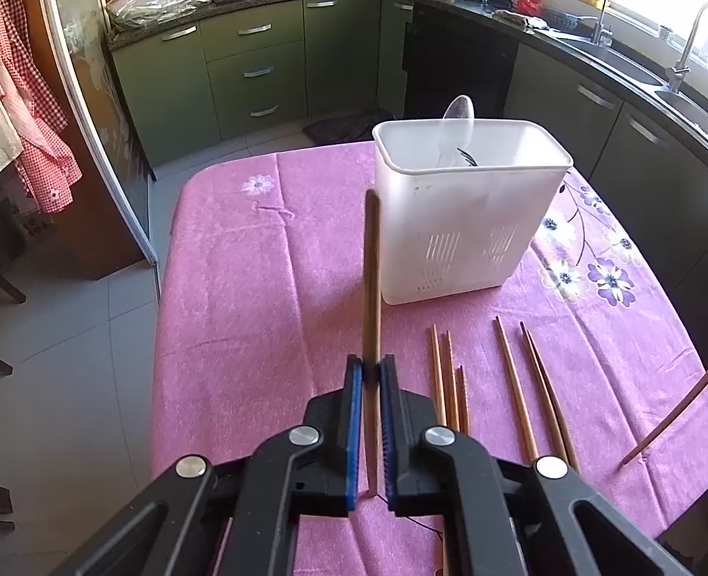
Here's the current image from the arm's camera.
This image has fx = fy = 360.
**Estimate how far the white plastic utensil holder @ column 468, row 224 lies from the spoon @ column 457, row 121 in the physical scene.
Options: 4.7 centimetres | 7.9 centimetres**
7.9 centimetres

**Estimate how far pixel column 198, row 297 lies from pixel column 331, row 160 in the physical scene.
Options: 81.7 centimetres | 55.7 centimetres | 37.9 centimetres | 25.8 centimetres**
25.8 centimetres

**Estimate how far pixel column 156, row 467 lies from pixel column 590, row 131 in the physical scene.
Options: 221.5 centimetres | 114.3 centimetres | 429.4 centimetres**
114.3 centimetres

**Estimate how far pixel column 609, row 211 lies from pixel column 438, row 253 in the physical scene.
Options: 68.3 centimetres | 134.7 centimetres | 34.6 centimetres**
34.6 centimetres

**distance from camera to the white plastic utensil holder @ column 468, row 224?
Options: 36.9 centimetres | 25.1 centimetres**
25.1 centimetres

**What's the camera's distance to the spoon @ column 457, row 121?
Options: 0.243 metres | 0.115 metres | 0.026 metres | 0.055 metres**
0.243 metres

